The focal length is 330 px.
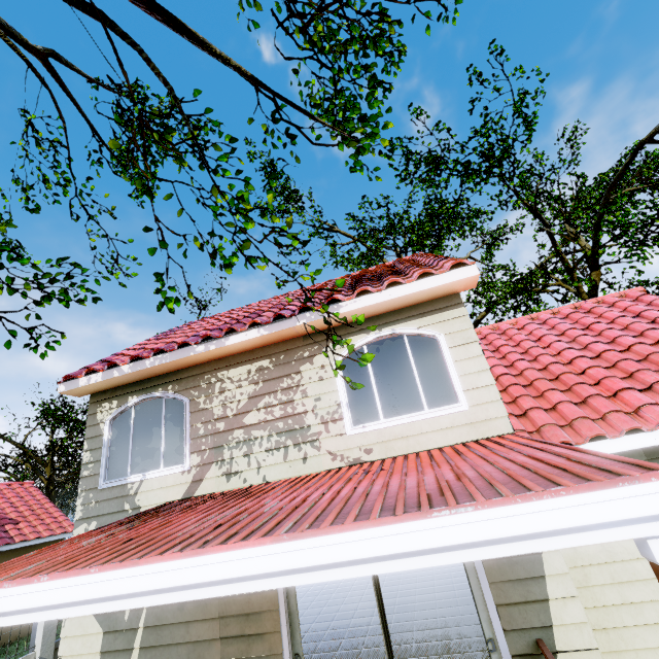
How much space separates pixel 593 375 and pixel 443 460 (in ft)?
14.5

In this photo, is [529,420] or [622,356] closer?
[529,420]

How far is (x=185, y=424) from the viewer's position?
20.9 feet

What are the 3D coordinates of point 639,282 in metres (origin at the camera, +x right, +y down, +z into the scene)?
(13.50, -2.04, 14.33)

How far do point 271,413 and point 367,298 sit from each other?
2.72 m

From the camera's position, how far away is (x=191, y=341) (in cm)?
645

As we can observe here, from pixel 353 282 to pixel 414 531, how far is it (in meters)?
6.69

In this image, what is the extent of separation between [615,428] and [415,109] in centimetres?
1671

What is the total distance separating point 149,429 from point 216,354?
2046mm

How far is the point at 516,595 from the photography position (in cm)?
426

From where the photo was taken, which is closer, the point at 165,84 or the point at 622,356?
the point at 165,84

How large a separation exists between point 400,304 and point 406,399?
167 centimetres

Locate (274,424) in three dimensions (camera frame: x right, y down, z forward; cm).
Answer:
(-99, 171, 593)

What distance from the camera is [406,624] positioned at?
23.3 ft

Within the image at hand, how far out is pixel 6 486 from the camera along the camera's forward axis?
1573cm

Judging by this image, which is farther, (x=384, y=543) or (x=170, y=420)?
(x=170, y=420)

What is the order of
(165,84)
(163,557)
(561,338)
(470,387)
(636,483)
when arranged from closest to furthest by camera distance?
(636,483), (163,557), (165,84), (470,387), (561,338)

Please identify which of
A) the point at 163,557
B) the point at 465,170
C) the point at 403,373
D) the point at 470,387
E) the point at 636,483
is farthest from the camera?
the point at 465,170

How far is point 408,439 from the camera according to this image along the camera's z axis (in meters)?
5.27

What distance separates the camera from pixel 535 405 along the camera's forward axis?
6.04 m

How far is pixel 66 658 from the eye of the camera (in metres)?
5.43

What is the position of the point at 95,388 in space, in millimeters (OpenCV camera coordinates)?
(-5004, 1265, 7039)

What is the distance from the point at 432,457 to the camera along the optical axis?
4293mm
